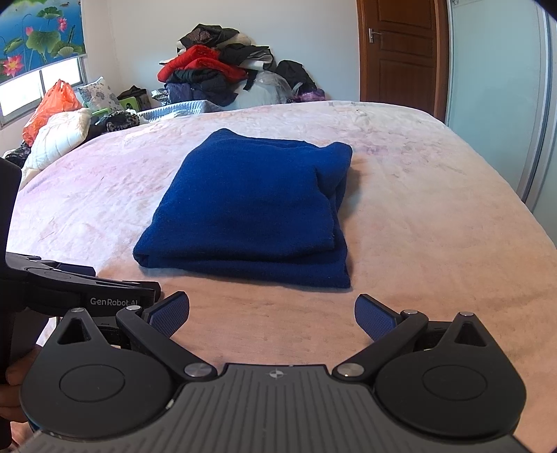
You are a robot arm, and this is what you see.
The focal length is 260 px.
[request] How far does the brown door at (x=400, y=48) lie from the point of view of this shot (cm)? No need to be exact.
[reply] About 168cm
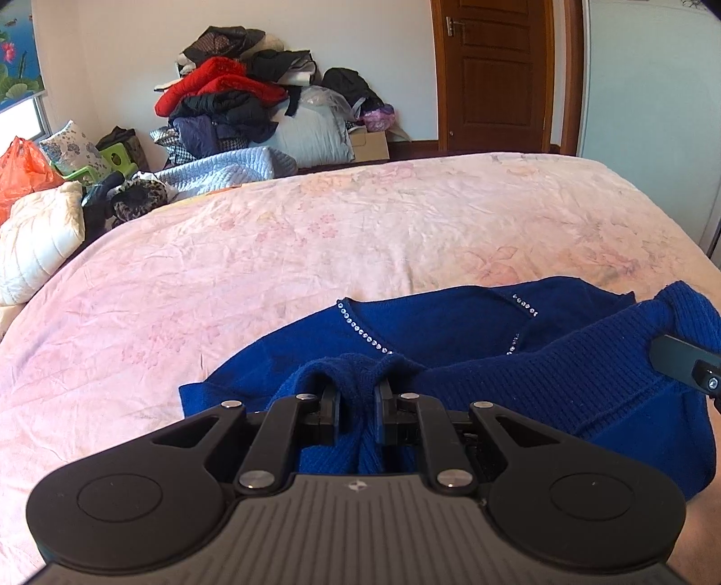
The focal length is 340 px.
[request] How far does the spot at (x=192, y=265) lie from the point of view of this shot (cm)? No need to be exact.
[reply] About 46cm
